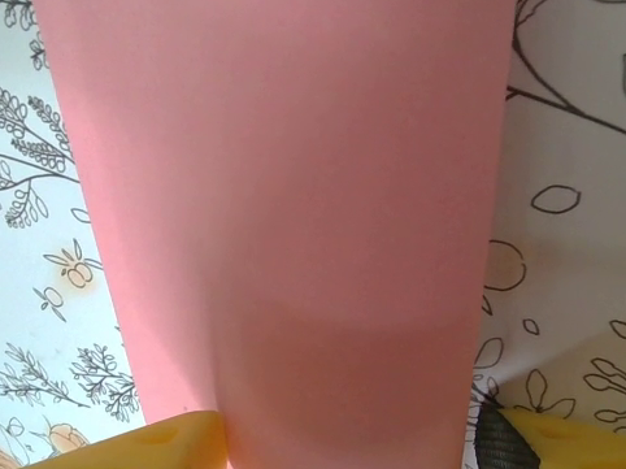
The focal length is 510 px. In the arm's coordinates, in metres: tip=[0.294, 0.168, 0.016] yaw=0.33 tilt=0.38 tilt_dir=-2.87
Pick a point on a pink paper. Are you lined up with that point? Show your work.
Pink paper: at (283, 94)
Spot straight below the gripper: (358, 430)
Gap right in the image ≈ -0.005 m
Gap up in the image ≈ 0.062 m
Image right, in the arm's axes = (cos(yaw), sin(yaw)) = (cos(0.33), sin(0.33)) = (0.946, 0.324)
Image up, in the arm's axes = (-sin(yaw), cos(yaw)) = (-0.324, 0.946)
Move = gap right * image right + gap up * image up = -0.005 * (0.946, 0.324) + 0.062 * (-0.324, 0.946) = (-0.025, 0.057) m
Goal = tip + move = (0.294, 0.168) + (-0.025, 0.057) = (0.269, 0.225) m
Length of the move = sqrt((-0.025)^2 + 0.057^2) = 0.062 m
Lined up (within 0.02 m)? 0.062 >= 0.02, so no
